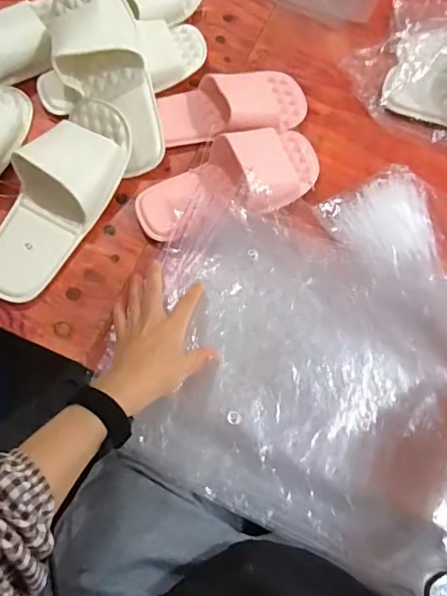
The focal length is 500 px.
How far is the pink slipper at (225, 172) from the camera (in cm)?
60.3
